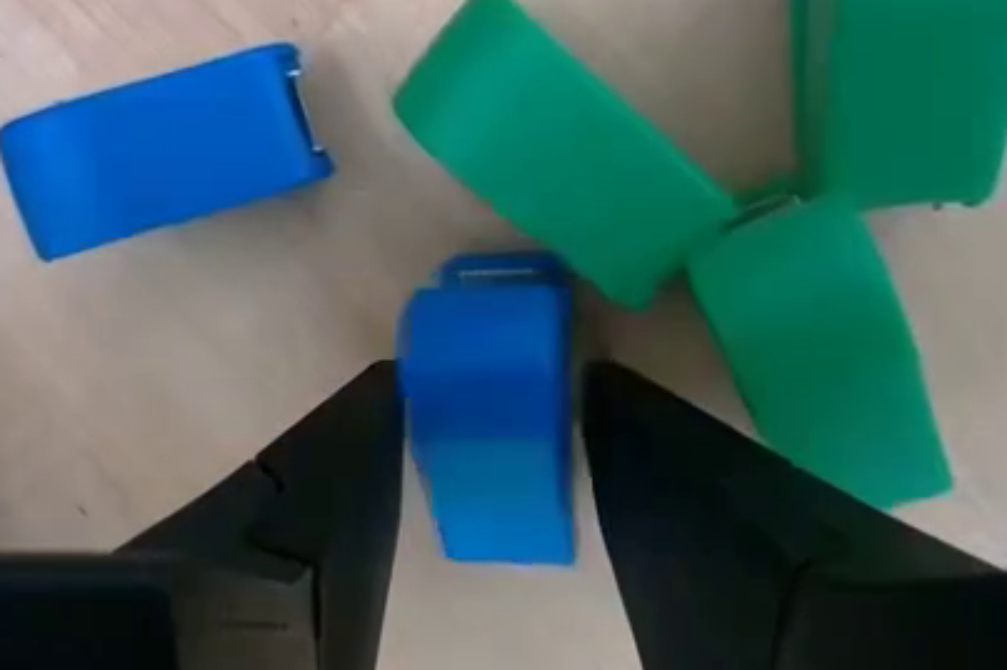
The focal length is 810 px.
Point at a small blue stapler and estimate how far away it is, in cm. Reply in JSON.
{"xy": [488, 411], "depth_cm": 9.0}
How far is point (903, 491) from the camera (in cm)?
8.7
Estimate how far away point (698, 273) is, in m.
0.082
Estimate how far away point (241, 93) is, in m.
0.092
